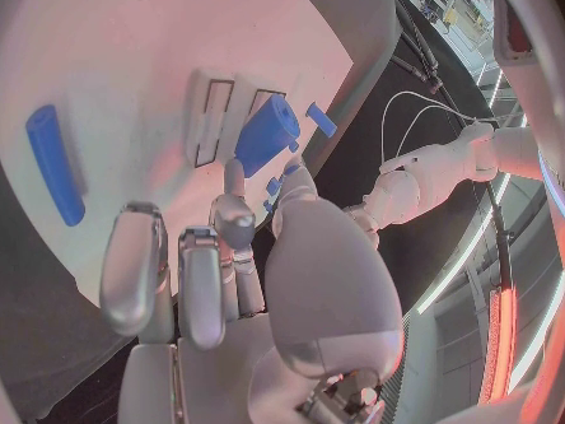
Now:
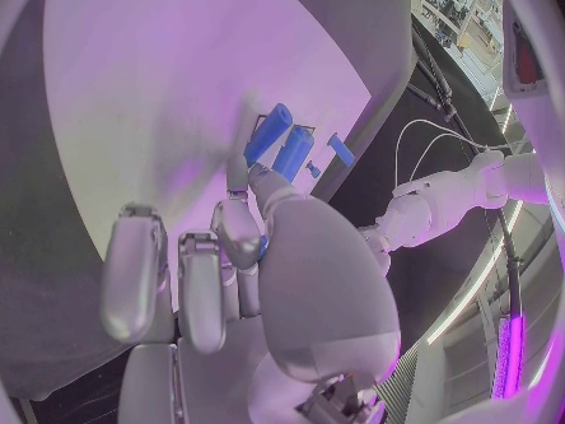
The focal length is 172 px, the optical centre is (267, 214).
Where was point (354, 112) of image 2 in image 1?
[335, 81]
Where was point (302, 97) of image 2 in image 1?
[271, 60]
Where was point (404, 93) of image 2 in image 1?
[388, 64]
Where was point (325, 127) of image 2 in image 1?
[300, 95]
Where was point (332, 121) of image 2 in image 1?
[309, 88]
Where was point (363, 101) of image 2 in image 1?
[345, 69]
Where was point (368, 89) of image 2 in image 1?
[351, 57]
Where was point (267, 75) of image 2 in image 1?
[224, 34]
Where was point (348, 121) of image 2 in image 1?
[328, 90]
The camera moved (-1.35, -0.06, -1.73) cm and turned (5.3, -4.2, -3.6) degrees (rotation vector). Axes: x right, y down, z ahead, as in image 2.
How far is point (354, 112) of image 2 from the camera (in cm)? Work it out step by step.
In image 1: (335, 81)
Lens distortion: too large to triangulate
Depth ≈ 24.3 cm
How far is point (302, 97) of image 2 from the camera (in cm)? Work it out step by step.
In image 1: (271, 60)
Lens distortion: too large to triangulate
Depth ≈ 13.5 cm
